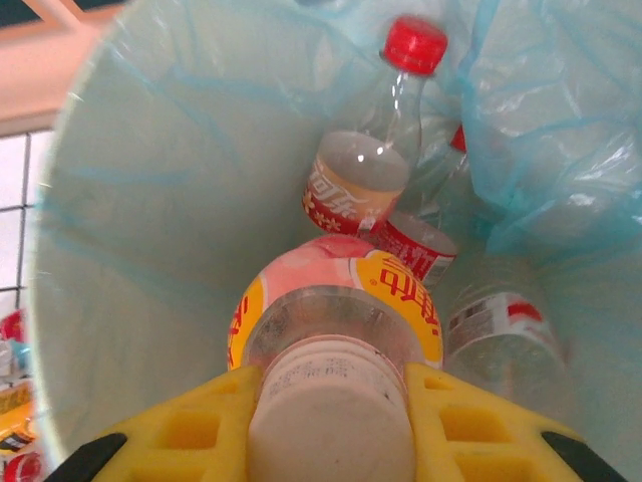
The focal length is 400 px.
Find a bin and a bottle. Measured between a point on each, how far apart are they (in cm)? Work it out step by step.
Bin: at (193, 121), depth ≈ 17.3 cm
Bottle: at (368, 151), depth ≈ 24.4 cm
Gap across the image ≈ 8.6 cm
Depth gap = 24.4 - 17.3 = 7.1 cm
Straight-line distance = sqrt(gap across the image^2 + depth gap^2) = sqrt(8.6^2 + 7.1^2) = 11.2 cm
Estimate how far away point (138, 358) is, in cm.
14.7
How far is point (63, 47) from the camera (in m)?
0.424
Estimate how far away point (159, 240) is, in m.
0.170
